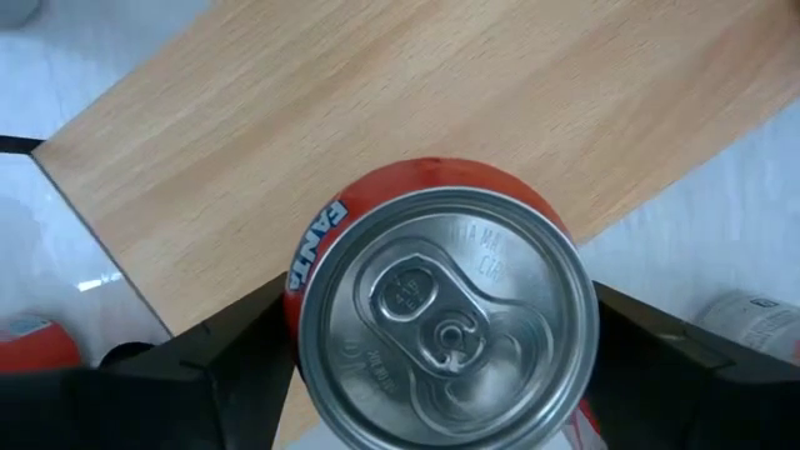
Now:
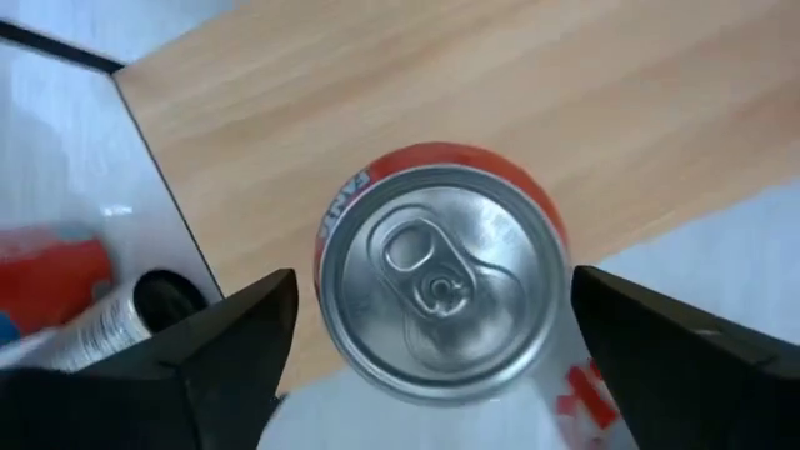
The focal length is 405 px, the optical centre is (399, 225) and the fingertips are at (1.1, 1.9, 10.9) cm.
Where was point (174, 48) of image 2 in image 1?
[87, 115]
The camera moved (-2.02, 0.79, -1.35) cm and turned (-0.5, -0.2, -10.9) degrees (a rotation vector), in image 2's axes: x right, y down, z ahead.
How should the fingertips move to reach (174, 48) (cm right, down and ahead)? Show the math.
In image 1: (87, 115)
Lens distortion: small
With the camera's turn undone = (87, 115) rotated by (0.5, 0.2, 10.9) degrees = (115, 55)
Disparity in x = 115 - 174 = -59 px
Pixels from centre = 115 - 399 = -284 px
Depth = (focal length * move right - pixels from centre * move ahead) / disparity = (405 * (-2.02) - (-284) * (-1.35)) / (-59) = (-818.1 - 383.4) / (-59) = -1201.5 / (-59) = 20.4 cm
Right of the camera ≈ -11.5 cm
Down from the camera ≈ -9.0 cm
Offset = (right, down, depth) - fingertips = (-11.5, -9.0, 20.4) - (1.1, 1.9, 10.9) = (-12.6, -10.9, 9.5) cm
If I closed now, would that point be between the fingertips? no
